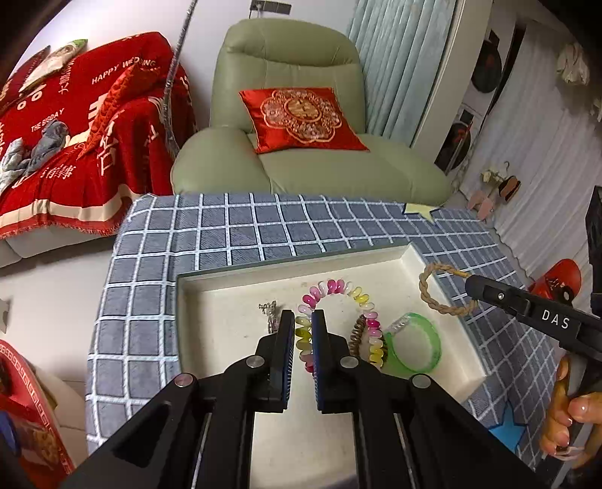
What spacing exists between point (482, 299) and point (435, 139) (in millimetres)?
1300

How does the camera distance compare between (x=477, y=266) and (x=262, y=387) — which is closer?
(x=262, y=387)

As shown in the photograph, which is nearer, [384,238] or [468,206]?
[384,238]

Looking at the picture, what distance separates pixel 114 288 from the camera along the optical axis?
0.20m

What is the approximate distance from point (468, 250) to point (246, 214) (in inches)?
16.53

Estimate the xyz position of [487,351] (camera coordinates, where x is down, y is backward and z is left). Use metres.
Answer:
(0.135, -0.236, -0.265)

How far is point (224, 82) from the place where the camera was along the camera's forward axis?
29.98 inches

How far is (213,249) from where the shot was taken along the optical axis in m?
0.27

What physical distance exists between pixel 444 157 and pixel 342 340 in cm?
178.6

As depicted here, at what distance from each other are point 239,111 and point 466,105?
1.67m

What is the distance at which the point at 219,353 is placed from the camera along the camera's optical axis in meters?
0.19

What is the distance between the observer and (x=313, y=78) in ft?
2.82

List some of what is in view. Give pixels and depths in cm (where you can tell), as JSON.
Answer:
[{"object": "pastel bead bracelet", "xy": [339, 288]}, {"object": "cream tray", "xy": [399, 256], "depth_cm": 30.9}]

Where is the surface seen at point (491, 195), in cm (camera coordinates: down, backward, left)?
(-58.7, -161.5, -179.3)

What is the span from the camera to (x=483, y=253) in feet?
1.28

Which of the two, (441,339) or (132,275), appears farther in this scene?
(441,339)

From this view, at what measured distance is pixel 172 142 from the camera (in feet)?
1.90

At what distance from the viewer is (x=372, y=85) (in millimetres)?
988
